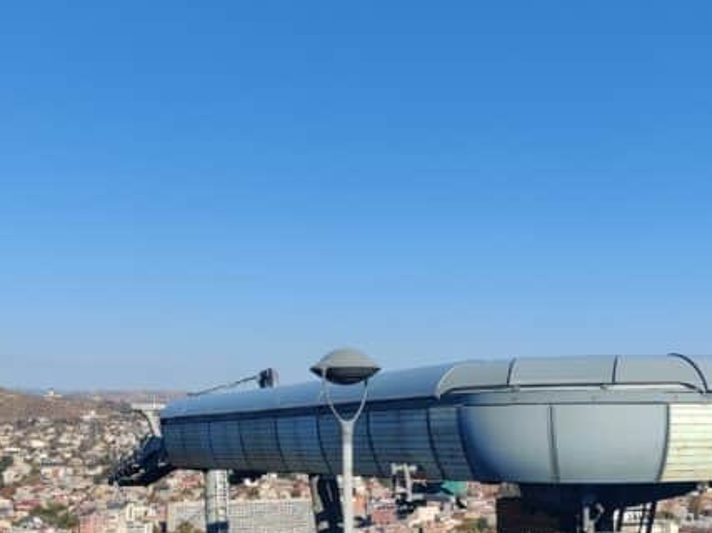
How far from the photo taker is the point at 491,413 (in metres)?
16.5

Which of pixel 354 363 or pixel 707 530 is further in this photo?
pixel 707 530

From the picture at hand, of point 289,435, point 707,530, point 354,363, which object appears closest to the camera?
point 354,363

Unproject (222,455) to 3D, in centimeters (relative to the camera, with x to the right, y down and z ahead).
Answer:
(-325, 464, 2660)

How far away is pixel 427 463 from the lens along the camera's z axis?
18.1 meters

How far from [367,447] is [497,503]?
4008 millimetres

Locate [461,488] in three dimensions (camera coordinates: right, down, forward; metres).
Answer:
(1.86, 3.94, 19.05)

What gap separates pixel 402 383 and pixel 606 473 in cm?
427

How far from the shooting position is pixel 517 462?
16.2m

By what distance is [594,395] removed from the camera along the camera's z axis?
15806mm

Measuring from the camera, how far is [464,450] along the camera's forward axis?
17.0 metres

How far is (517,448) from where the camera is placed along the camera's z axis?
16165mm

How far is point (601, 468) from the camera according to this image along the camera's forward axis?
15.8 metres

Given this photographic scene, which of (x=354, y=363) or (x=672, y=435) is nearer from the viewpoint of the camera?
(x=354, y=363)

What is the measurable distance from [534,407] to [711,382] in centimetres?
281

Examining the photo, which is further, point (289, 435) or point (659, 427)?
point (289, 435)

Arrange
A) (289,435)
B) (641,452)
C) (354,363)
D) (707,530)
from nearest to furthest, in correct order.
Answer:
(354,363) → (641,452) → (289,435) → (707,530)

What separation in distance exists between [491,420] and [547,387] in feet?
3.32

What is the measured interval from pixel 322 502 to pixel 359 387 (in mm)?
6886

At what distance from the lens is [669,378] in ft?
52.9

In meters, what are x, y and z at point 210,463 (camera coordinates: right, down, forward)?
(-3.64, 4.99, 27.40)

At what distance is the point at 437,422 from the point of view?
57.5 feet

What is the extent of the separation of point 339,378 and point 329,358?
0.61ft
